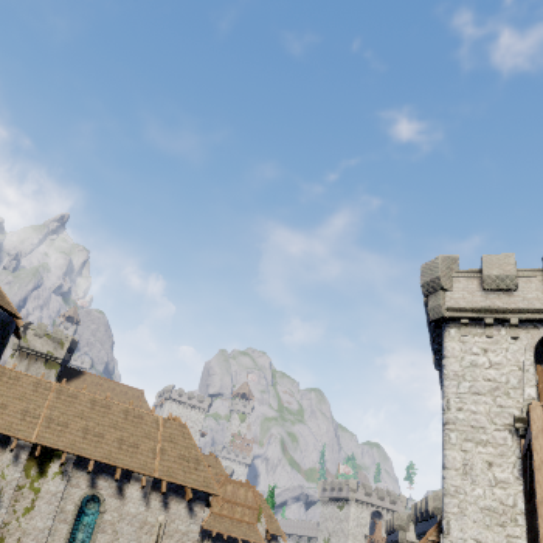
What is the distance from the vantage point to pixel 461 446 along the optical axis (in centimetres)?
2208

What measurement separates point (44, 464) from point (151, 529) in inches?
233

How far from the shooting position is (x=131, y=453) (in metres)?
23.7

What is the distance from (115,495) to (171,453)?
3.40m

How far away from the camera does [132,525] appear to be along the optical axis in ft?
73.6

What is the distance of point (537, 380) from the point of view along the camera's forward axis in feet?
78.2

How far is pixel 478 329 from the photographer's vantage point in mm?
24506

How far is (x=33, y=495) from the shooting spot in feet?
69.3

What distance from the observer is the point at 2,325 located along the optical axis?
2445 centimetres

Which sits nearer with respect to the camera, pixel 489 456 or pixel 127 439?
pixel 489 456

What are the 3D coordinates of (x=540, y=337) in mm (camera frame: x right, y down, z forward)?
(11546, 2951, 23481)

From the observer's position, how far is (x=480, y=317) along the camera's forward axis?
24383 millimetres

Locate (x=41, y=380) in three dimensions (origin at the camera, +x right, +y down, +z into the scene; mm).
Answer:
(-12026, 5726, 24344)

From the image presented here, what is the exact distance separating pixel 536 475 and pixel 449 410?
11332 millimetres

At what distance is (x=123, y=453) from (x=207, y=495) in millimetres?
4777

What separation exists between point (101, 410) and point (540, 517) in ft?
65.3

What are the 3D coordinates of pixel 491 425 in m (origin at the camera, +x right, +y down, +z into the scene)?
(8.97, 6.53, 22.19)

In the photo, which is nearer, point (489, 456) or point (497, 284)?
point (489, 456)

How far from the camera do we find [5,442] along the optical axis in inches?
841

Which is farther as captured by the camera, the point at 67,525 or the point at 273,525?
the point at 273,525

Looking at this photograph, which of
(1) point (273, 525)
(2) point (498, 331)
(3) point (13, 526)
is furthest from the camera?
(1) point (273, 525)

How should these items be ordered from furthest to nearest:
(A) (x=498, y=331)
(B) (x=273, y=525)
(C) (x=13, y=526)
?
(B) (x=273, y=525) > (A) (x=498, y=331) > (C) (x=13, y=526)

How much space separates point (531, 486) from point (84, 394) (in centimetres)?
1997
